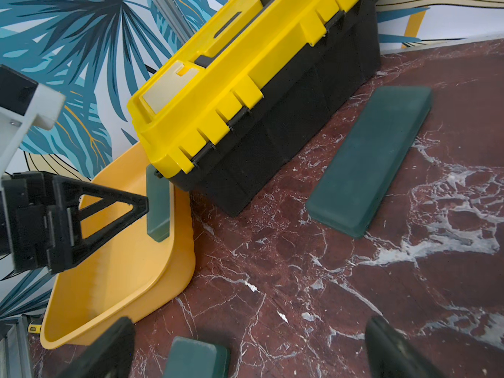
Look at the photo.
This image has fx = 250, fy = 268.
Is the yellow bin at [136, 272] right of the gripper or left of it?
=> Left
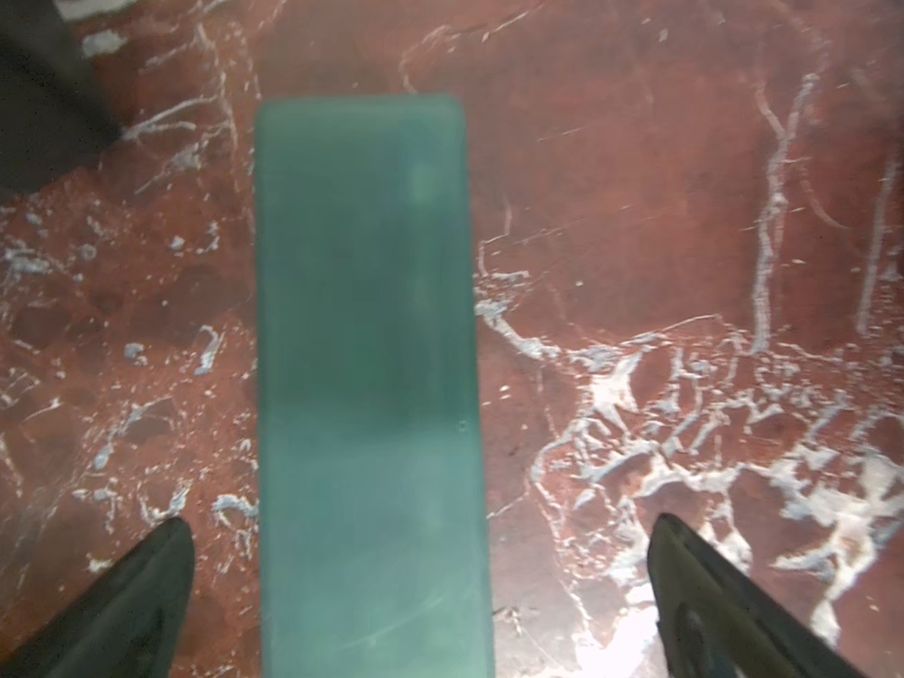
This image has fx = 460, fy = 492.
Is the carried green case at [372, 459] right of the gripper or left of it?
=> Left
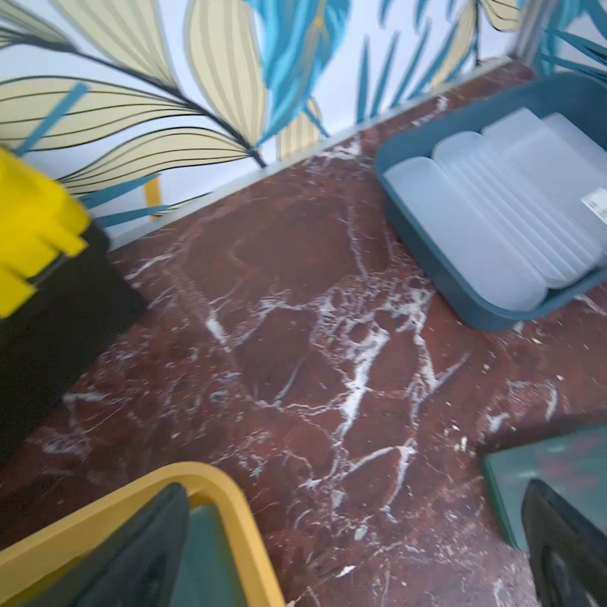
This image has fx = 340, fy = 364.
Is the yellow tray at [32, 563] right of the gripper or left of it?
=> Left
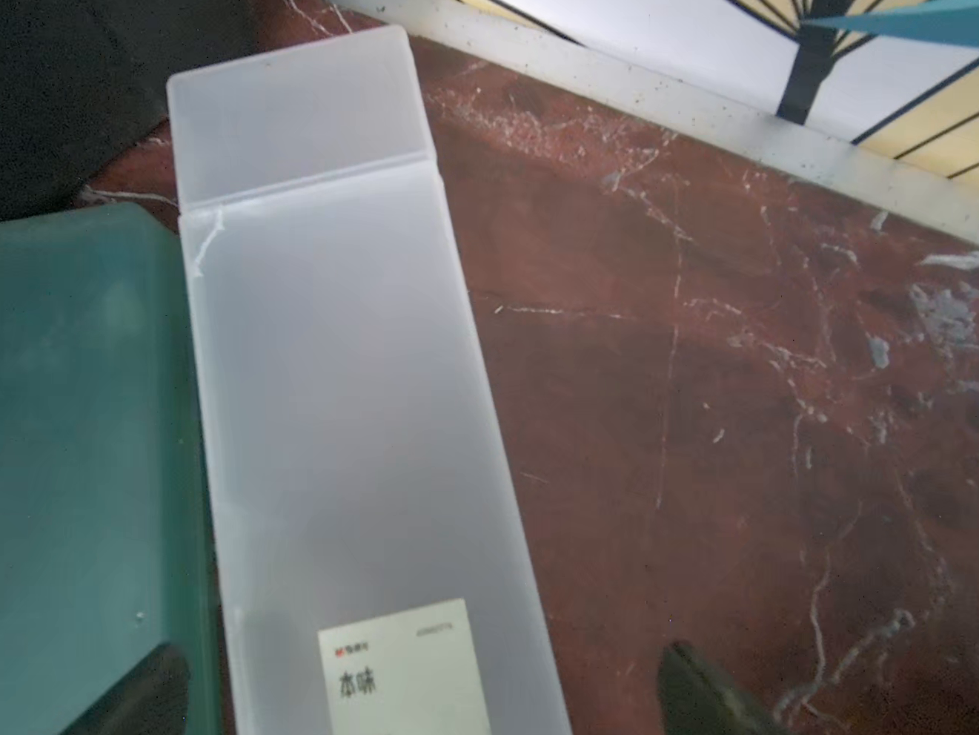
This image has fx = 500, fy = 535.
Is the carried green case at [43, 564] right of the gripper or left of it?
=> Left
